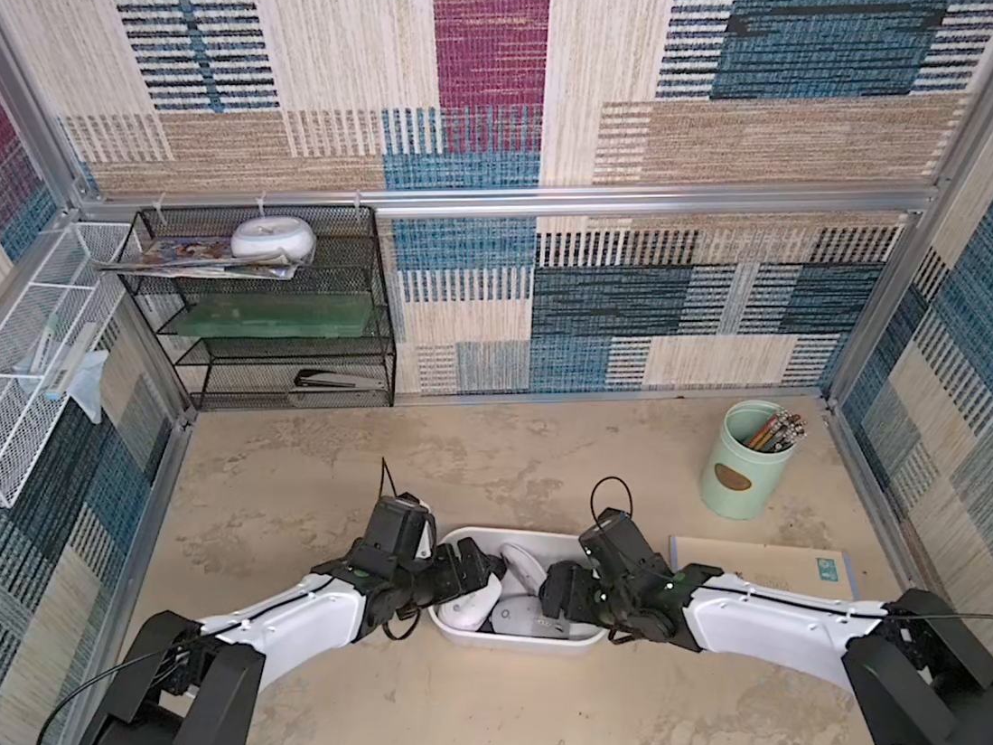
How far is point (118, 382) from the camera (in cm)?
108.6
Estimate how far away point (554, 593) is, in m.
0.843
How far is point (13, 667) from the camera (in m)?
0.821
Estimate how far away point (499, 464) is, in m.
1.140
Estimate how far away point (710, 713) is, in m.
0.879
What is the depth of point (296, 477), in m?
1.146
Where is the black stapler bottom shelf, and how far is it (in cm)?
(332, 379), 111.2 cm
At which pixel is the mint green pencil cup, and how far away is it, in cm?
(738, 480), 99.4 cm
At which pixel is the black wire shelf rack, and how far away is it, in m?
(232, 352), 1.171 m
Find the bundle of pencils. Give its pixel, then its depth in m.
(782, 430), 0.940 m
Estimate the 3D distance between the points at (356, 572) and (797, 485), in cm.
78.1
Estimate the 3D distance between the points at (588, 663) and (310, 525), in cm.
46.8
